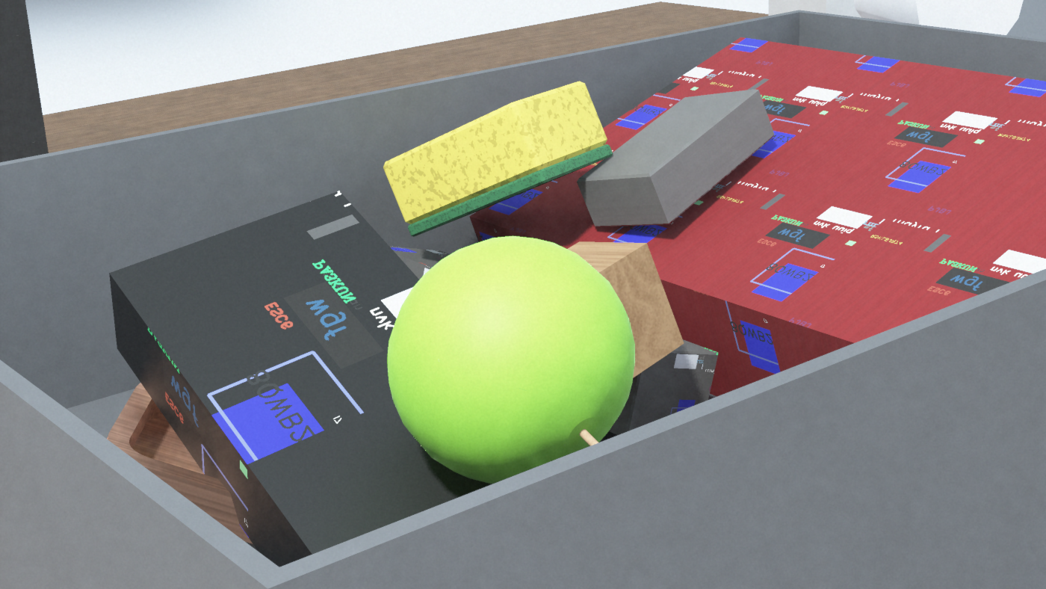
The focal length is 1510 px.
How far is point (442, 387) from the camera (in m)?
0.429
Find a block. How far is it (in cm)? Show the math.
Pixel: (676, 159)
Endpoints: (594, 223), (760, 96)
Span in the image = √((760 - 594)² + (223 - 96)²) = 209 px
Real span ≈ 10.0 cm
Distance = focal length × real span / span in the image = 1510 × 10.0 / 209 = 72.2 cm
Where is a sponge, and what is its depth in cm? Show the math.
Pixel: (497, 157)
Endpoints: (395, 197), (597, 114)
Span in the image = √((597 - 395)² + (197 - 114)²) = 218 px
Real span ≈ 10.3 cm
Distance = focal length × real span / span in the image = 1510 × 10.3 / 218 = 71.3 cm
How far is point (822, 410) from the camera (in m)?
0.396
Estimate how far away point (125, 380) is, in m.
0.705
